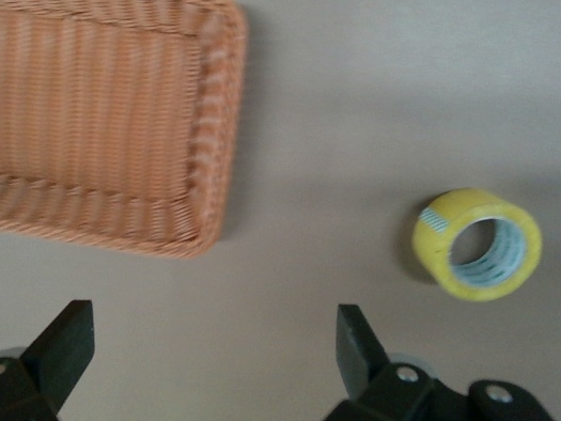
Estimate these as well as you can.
| vertical error from the tool axis to the brown basket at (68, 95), wrist view (millimeters) | 114 up |
| gap fingertips the tape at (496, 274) (millimeters) | 389 |
| camera range to the brown basket (millimeters) | 420 |
